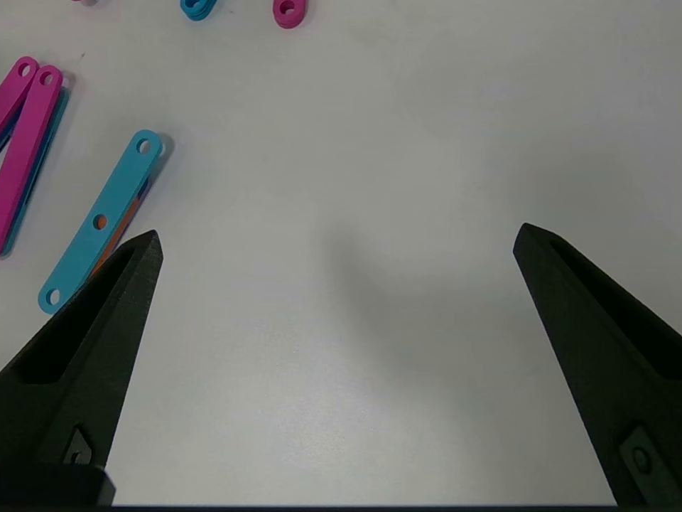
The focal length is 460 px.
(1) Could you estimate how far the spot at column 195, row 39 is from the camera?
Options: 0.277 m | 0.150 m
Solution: 0.277 m
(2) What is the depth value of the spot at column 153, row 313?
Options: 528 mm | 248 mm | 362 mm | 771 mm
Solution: 248 mm
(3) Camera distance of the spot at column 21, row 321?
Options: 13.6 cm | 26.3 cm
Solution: 26.3 cm
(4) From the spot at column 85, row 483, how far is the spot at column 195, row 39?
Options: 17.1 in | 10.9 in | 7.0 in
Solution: 10.9 in
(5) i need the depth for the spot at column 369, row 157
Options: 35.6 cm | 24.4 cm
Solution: 24.4 cm
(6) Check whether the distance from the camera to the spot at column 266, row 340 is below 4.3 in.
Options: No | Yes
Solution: No
